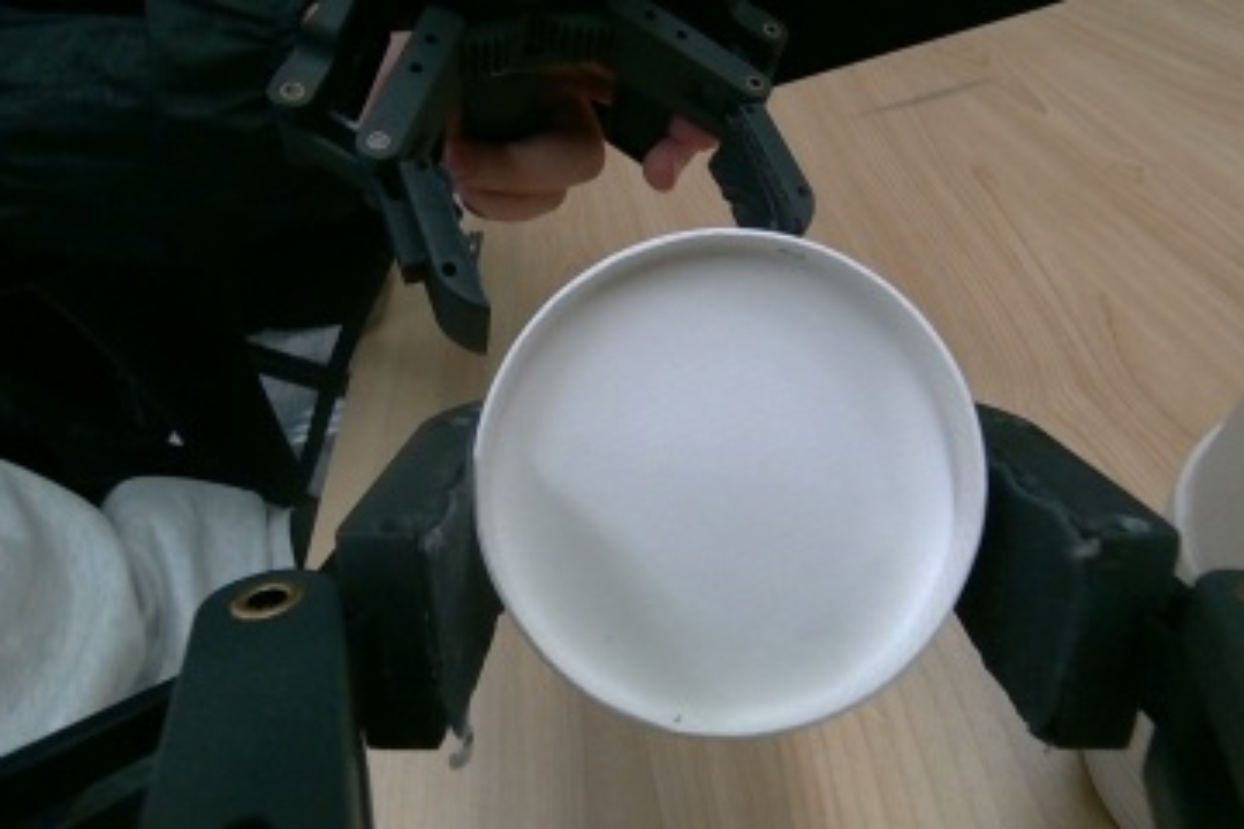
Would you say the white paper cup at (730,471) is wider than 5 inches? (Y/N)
N
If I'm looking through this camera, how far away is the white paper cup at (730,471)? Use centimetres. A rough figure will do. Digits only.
8
